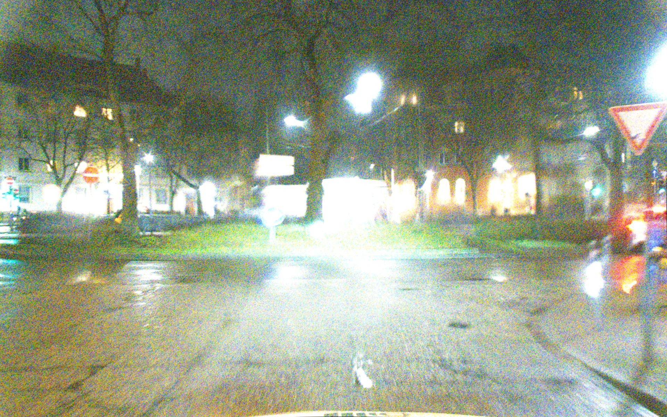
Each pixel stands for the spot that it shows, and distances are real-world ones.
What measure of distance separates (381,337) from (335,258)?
1035cm

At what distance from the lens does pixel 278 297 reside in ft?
30.7

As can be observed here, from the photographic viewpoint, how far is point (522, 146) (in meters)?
20.2

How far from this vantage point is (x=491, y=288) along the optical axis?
34.5ft

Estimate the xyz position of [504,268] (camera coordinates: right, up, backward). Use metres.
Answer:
(4.02, -1.47, -13.59)

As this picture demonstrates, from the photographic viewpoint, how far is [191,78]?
2206cm

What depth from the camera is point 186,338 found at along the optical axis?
6.64 meters

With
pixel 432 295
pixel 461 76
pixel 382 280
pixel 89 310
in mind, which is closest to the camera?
pixel 89 310

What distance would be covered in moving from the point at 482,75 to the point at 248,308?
13.8 meters

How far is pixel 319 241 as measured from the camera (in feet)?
59.7

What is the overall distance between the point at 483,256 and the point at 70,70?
50.1 ft

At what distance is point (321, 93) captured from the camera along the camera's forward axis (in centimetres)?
1981

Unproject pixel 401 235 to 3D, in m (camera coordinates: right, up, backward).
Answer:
(2.00, -0.93, -18.00)

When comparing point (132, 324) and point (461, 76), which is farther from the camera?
point (461, 76)

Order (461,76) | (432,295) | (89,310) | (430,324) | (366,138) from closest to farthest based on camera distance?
(430,324), (89,310), (432,295), (461,76), (366,138)

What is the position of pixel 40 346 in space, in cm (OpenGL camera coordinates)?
(-340, -153, -640)

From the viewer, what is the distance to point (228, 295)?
32.1ft

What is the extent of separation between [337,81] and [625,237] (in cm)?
1348

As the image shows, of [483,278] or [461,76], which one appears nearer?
[483,278]

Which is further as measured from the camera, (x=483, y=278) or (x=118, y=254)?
(x=118, y=254)

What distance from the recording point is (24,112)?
57.1 meters

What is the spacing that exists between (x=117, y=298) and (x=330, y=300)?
3.68 metres

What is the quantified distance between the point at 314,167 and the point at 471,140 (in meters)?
6.59
